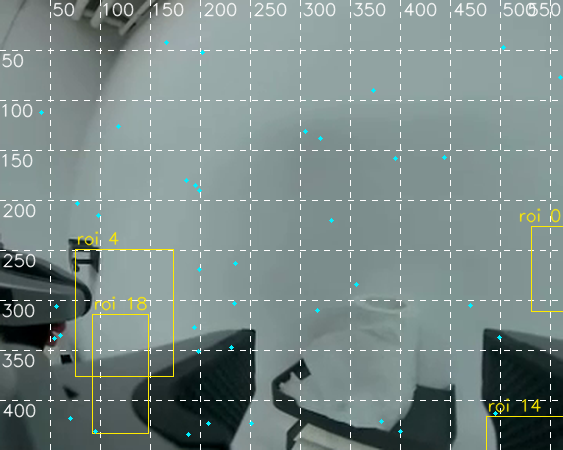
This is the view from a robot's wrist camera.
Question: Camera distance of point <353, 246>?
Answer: 256 mm

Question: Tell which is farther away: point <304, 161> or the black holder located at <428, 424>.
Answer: point <304, 161>

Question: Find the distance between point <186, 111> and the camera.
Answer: 545 mm

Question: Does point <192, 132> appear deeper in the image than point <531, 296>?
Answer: yep

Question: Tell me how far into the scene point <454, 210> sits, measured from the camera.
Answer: 189 mm

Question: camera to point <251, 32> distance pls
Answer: 451 mm

